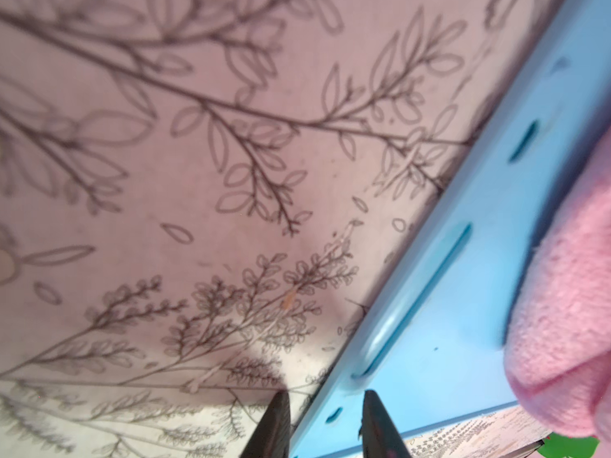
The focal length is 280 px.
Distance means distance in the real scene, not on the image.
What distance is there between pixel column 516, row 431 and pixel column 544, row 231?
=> Roughly 35.4 cm
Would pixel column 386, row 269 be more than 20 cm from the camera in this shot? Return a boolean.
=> False
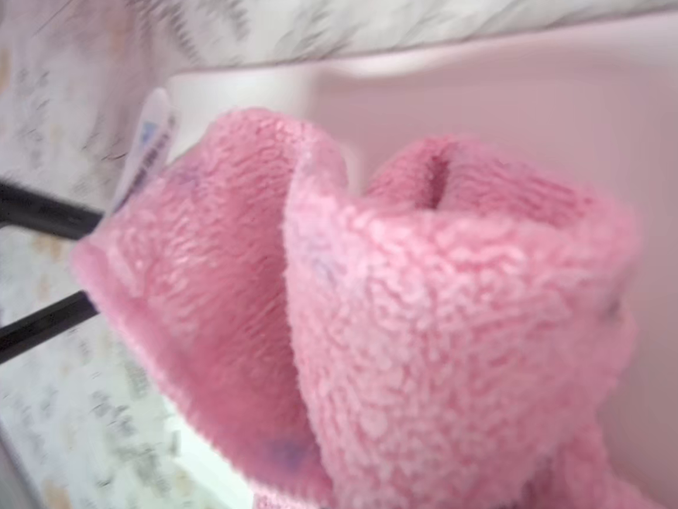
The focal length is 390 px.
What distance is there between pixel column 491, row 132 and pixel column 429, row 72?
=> Roughly 2.2 cm
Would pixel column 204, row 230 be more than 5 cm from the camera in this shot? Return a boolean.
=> True
